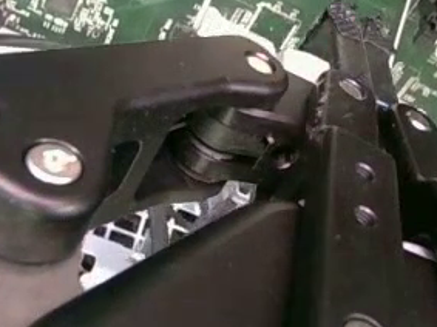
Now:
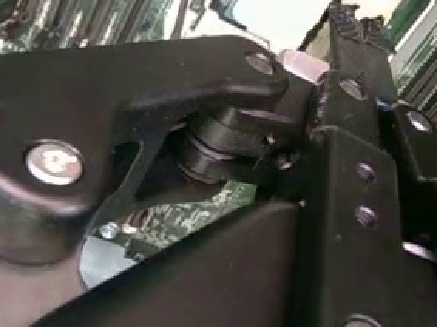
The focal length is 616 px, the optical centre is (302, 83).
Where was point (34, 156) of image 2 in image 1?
on the gripper
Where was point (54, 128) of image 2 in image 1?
on the gripper
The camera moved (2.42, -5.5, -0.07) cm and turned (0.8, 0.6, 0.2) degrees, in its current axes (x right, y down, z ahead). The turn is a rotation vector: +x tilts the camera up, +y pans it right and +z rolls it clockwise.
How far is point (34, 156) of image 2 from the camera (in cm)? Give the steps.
Same point in image 1: it moves with the camera, so can't triangulate
Estimated depth ≈ 6.9 cm
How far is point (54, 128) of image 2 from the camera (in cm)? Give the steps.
Same point in image 1: it moves with the camera, so can't triangulate
Estimated depth ≈ 7.4 cm
